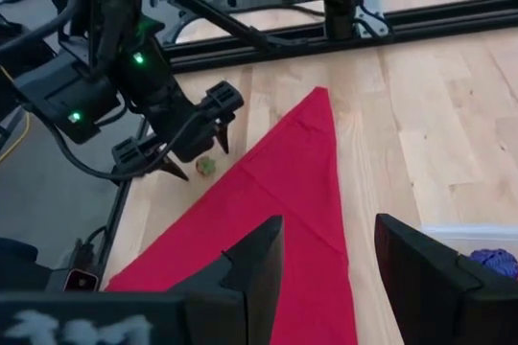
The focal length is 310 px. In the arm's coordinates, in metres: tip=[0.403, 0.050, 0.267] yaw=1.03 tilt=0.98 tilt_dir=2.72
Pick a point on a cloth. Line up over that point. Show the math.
Cloth: at (281, 181)
Going straight down, the gripper lands at: (351, 334)
Gap right in the picture ≈ -0.081 m
Gap up in the picture ≈ 0.197 m
Picture right, in the arm's axes = (cos(yaw), sin(yaw)) = (cos(1.03), sin(1.03)) = (0.515, 0.857)
Picture up, in the arm's axes = (-sin(yaw), cos(yaw)) = (-0.857, 0.515)
Move = gap right × picture right + gap up × picture up = -0.081 × (0.515, 0.857) + 0.197 × (-0.857, 0.515) = (-0.211, 0.032) m
Goal = tip + move = (0.403, 0.050) + (-0.211, 0.032) = (0.192, 0.082) m
Distance to move = √((-0.211)² + 0.032²) = 0.213 m
Lined up before the move (within 0.02 m)? 0.213 ≥ 0.02, so no
